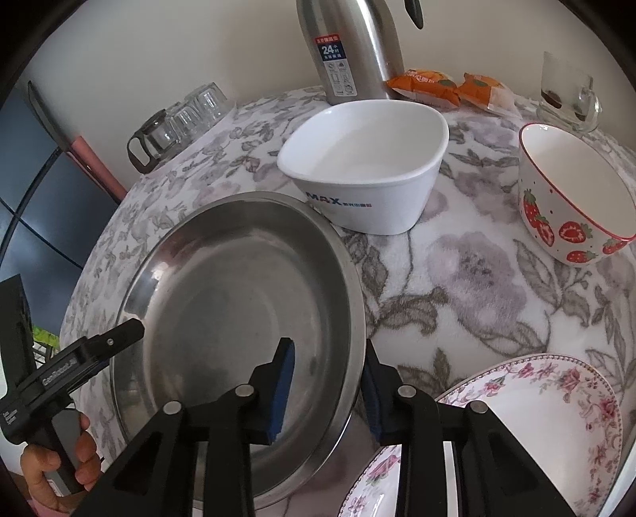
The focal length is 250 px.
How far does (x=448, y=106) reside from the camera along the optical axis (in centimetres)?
21.7

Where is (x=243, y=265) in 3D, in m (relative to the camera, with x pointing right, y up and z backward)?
(-0.063, 0.012, -0.188)

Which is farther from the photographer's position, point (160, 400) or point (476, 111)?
point (476, 111)

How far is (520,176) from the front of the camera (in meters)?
0.117

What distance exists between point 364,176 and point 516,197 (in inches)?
5.38

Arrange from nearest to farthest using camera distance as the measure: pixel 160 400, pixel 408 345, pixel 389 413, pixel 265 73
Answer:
1. pixel 389 413
2. pixel 408 345
3. pixel 160 400
4. pixel 265 73

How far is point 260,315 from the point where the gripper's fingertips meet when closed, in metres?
0.057

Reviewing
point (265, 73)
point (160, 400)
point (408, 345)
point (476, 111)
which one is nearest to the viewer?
point (408, 345)

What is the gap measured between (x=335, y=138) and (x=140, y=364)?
0.269 metres

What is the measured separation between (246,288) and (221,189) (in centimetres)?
15.7

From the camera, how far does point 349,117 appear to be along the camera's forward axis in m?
0.170

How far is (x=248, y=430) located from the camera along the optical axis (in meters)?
0.061

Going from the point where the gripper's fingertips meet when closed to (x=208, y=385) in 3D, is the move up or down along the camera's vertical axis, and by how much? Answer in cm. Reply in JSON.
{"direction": "down", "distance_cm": 3.9}

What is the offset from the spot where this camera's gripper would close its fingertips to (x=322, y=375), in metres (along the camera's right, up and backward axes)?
(-0.001, -0.018, -0.004)

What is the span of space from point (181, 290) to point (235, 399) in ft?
0.555

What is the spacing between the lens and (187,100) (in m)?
0.357

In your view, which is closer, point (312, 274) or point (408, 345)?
point (408, 345)

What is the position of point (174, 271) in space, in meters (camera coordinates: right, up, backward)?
(-0.144, 0.009, -0.207)

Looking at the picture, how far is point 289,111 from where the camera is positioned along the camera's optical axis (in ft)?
1.083

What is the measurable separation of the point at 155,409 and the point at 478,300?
0.259 meters

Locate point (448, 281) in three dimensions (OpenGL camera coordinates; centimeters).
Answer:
(7.8, -0.1, -13.8)

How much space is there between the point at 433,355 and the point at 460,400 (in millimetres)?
34

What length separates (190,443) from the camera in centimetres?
5.6

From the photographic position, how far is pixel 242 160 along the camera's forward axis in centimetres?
28.3

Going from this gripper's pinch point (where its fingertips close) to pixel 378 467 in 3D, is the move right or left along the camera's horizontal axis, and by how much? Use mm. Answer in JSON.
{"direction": "right", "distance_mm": 24}

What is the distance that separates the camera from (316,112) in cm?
29.7

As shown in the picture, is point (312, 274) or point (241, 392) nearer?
point (241, 392)
